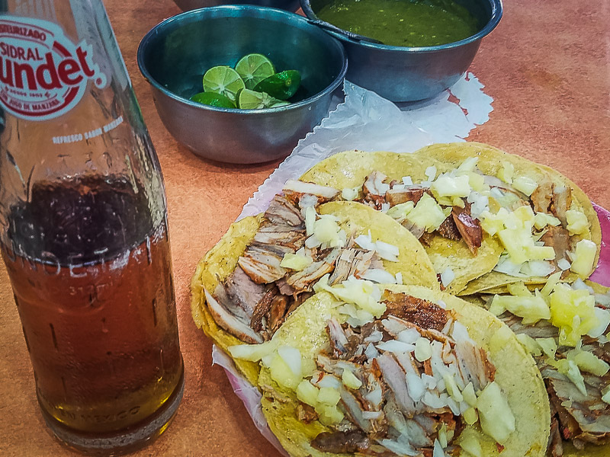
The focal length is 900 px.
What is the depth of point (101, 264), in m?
0.321
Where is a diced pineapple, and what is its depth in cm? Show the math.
Location: (495, 413)
Edge pixels: (487, 385), (503, 443)
Size in pixels = sqrt((503 - 487)^2 + (443 - 385)^2) = 60 px
Physical size: about 2.4 cm
Depth = focal length * physical size / size in pixels = 900 * 2.4 / 60 = 36.0 cm
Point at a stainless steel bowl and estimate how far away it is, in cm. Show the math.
Location: (226, 46)
Edge pixels: (142, 72), (341, 83)
Size in pixels = sqrt((341 - 142)^2 + (83 - 72)^2) = 199 px
Physical size: about 11.2 cm
Depth = focal length * physical size / size in pixels = 900 * 11.2 / 199 = 50.7 cm
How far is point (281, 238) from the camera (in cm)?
42.0
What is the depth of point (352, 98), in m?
0.495
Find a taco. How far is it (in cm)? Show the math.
Location: (473, 211)
Edge pixels: (316, 165), (597, 247)
Size in pixels = sqrt((597 - 316)^2 + (247 - 165)^2) = 293 px
Physical size: about 14.3 cm
Depth = focal length * physical size / size in pixels = 900 * 14.3 / 293 = 43.9 cm
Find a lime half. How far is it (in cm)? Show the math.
Location: (257, 100)
Edge pixels: (237, 98), (288, 103)
Size in pixels = sqrt((288 - 237)^2 + (103 - 98)^2) = 51 px
Physical size: about 2.7 cm
Depth = focal length * physical size / size in pixels = 900 * 2.7 / 51 = 47.6 cm
